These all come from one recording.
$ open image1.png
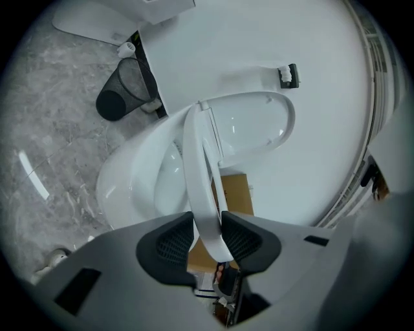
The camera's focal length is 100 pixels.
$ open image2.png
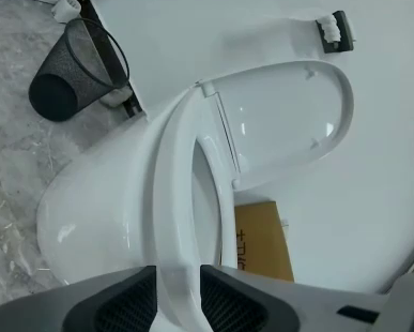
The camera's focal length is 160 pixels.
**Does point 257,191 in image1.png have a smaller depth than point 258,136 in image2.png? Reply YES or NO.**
NO

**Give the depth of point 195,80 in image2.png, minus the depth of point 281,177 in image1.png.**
-15.7 cm

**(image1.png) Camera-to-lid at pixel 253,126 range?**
49.5 cm

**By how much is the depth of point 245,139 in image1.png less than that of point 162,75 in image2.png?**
18.1 cm

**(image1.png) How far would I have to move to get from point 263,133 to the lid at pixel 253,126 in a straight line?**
8.8 cm

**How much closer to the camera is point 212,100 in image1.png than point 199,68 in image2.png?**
30.8 cm

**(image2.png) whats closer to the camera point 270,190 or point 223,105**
point 223,105

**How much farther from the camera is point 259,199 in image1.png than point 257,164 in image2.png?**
49.7 cm

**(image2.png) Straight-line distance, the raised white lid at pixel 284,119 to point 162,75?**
57.2 cm

